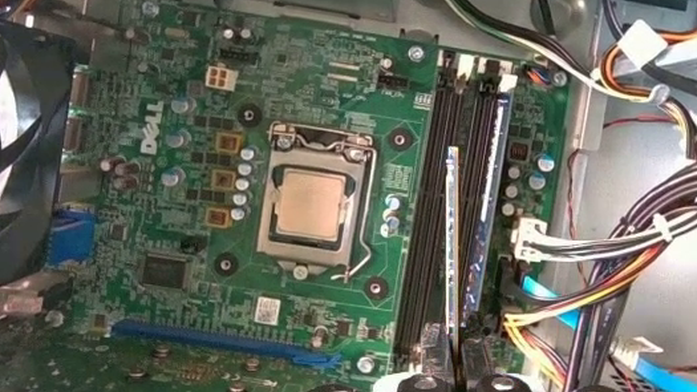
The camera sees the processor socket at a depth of 25.6cm.
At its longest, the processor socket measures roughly 7.2cm.
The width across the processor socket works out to 5.0cm.
